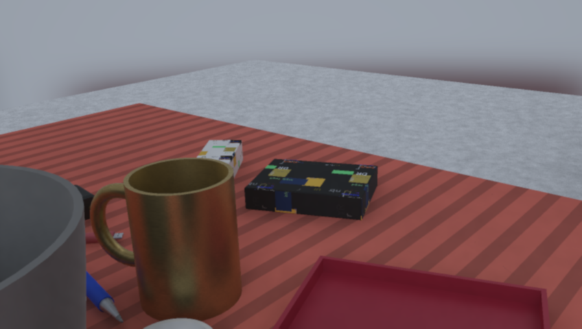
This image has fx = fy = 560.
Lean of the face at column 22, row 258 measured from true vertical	9°
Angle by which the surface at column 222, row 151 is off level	0°
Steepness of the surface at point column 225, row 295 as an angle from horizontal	90°
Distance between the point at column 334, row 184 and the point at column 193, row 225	20 cm
